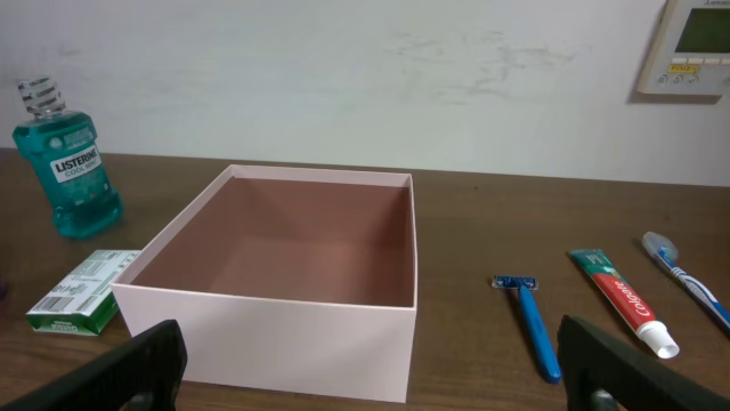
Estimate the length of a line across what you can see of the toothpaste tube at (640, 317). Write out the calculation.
Actual size ~ 13.6 cm
Edge pixels: (583, 250), (673, 356)
Size in the image = sqrt((673 - 583)**2 + (356 - 250)**2) = 139 px
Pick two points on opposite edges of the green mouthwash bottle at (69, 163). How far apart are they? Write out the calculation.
Actual size ~ 17.3 cm
Edge pixels: (29, 80), (100, 228)
Size in the image = sqrt((100 - 29)**2 + (228 - 80)**2) = 164 px
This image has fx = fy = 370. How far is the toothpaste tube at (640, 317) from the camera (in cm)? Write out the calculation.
Distance from the camera = focal length * actual size / size in the image = 370 * 13.6 / 139 = 36.2 cm
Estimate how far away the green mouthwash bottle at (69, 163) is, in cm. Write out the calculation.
Distance from the camera = focal length * actual size / size in the image = 370 * 17.3 / 164 = 39.0 cm
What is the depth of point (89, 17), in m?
0.564
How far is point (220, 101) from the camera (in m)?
0.608
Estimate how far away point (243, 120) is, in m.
0.621
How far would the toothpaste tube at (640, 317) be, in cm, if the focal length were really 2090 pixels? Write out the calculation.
Distance from the camera = focal length * actual size / size in the image = 2090 * 13.6 / 139 = 204.5 cm
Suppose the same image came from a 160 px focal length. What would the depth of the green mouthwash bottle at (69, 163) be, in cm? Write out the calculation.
Distance from the camera = focal length * actual size / size in the image = 160 * 17.3 / 164 = 16.9 cm
